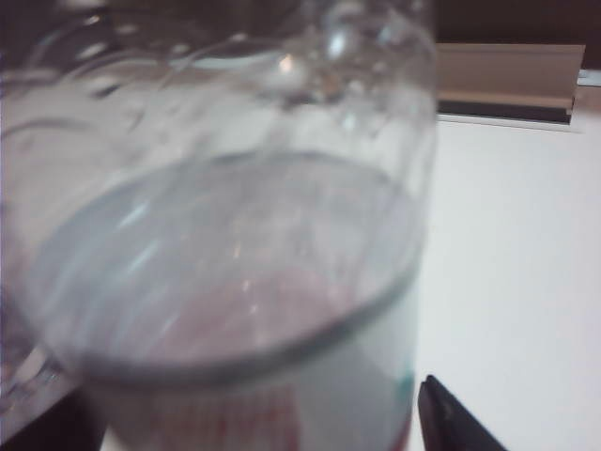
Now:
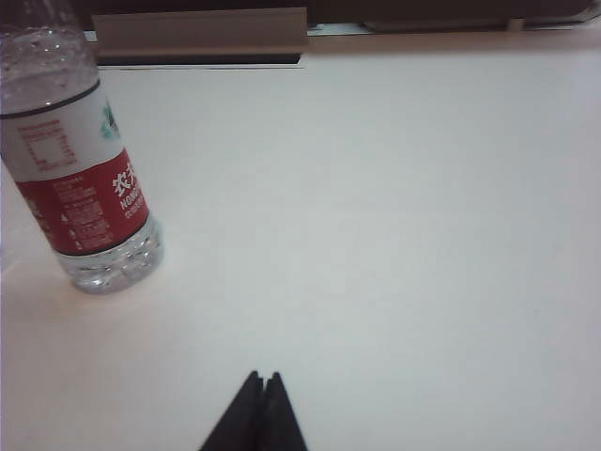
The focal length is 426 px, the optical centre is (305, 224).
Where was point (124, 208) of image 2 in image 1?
out of view
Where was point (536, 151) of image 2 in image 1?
out of view
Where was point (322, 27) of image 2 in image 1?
[585, 74]
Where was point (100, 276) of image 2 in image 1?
out of view
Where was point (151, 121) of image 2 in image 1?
[354, 194]
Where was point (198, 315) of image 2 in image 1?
out of view
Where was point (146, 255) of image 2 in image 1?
out of view
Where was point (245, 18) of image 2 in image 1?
[483, 56]
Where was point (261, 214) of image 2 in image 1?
out of view
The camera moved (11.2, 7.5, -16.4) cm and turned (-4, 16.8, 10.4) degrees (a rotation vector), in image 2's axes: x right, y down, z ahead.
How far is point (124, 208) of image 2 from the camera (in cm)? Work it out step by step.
In image 1: out of view, so can't triangulate
Estimated depth ≈ 23.7 cm
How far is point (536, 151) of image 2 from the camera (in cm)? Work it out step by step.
In image 1: out of view, so can't triangulate
Estimated depth ≈ 37.5 cm
